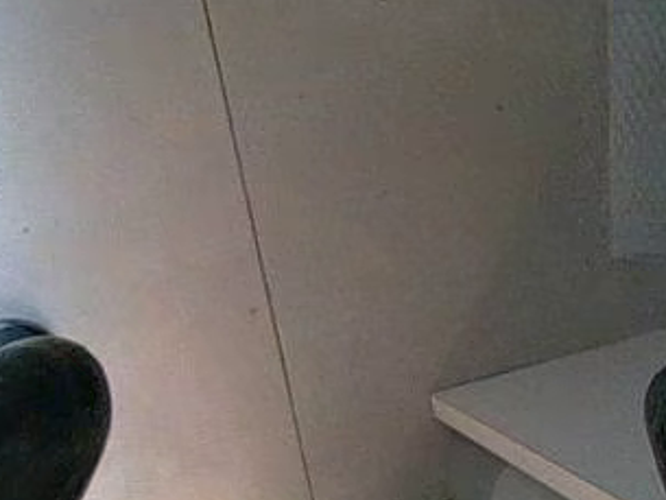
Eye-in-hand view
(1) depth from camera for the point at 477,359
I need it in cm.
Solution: 67.4 centimetres
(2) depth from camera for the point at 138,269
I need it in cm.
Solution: 60.9 centimetres
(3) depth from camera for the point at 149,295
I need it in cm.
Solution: 61.2 centimetres
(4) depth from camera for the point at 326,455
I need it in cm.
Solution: 65.5 centimetres
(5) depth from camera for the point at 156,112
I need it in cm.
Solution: 60.3 centimetres
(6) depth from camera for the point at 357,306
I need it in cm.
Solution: 64.9 centimetres
